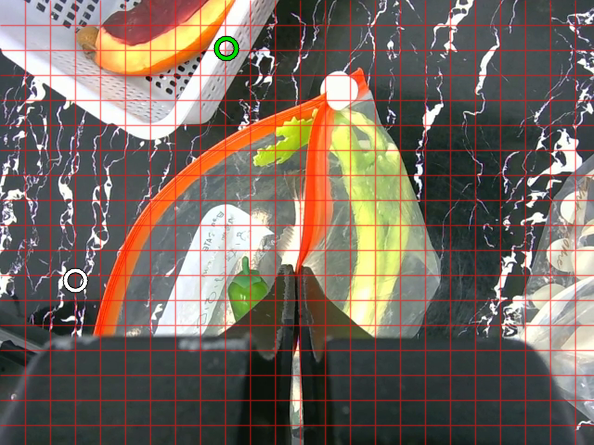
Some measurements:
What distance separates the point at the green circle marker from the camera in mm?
295 millimetres.
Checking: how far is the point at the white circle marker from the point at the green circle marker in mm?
340 millimetres.
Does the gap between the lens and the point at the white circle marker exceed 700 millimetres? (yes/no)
No.
